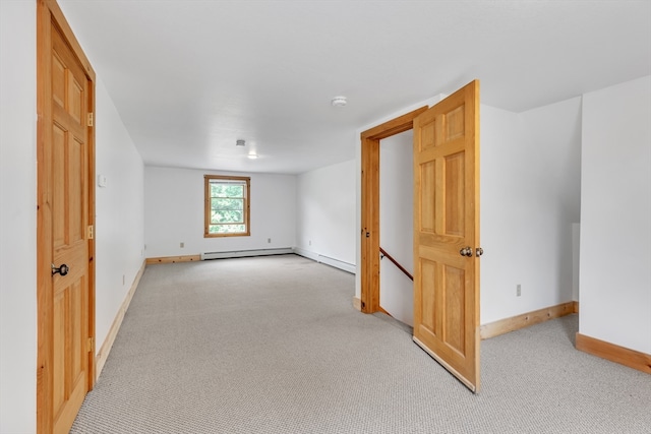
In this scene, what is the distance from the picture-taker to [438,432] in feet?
5.49

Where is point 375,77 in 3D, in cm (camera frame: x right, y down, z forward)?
(37, -102, 232)

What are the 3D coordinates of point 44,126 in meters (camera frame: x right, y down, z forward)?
(-1.13, -0.36, 1.28)

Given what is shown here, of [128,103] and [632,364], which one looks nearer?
[632,364]

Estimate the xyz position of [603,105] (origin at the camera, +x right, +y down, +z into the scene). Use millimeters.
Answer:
(2195, -883, 2506)

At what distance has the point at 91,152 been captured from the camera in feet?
6.69

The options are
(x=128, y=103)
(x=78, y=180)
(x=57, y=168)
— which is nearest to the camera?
(x=57, y=168)

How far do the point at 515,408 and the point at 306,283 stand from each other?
3.58m

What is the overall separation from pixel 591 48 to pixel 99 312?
3647 millimetres

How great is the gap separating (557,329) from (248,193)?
21.7ft

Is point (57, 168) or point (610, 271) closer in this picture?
point (57, 168)

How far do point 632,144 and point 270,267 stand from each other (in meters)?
5.60

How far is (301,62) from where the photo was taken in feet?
6.83

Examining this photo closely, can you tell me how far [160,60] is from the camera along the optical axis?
2.05 m

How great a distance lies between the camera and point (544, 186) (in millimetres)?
3176

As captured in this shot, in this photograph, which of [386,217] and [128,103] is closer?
[128,103]

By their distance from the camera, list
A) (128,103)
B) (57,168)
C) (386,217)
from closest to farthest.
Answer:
(57,168) → (128,103) → (386,217)

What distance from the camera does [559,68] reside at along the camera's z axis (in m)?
2.15

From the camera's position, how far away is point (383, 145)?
12.1ft

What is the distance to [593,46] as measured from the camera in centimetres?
187

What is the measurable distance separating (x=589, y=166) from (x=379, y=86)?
1.84 metres

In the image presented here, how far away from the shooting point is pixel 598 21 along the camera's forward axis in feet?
5.36

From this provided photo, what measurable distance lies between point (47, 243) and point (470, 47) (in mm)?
2364
